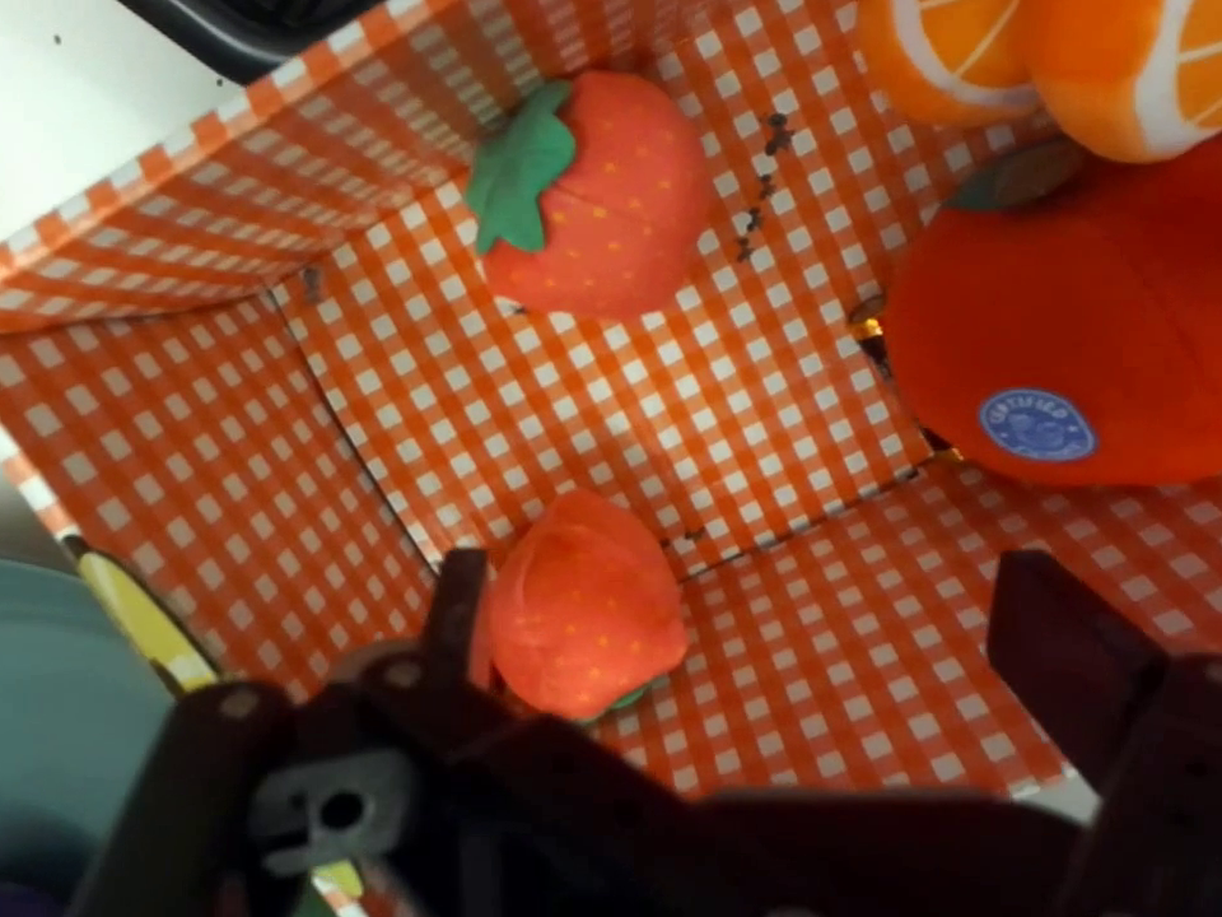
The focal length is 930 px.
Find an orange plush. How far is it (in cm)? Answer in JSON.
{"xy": [1150, 65], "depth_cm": 15.6}
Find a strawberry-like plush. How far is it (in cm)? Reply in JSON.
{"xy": [586, 610], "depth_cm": 21.9}
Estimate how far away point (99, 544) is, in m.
0.170
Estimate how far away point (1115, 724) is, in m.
0.126
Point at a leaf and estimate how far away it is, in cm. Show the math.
Location: (1039, 176)
Endpoints: (958, 209), (1081, 148)
Apparent span = √((1081 − 958)² + (209 − 148)²) = 137 px
Actual span ≈ 2.7 cm
Distance = focal length × actual span / apparent span = 930 × 2.7 / 137 = 18.3 cm
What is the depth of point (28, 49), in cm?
23.8
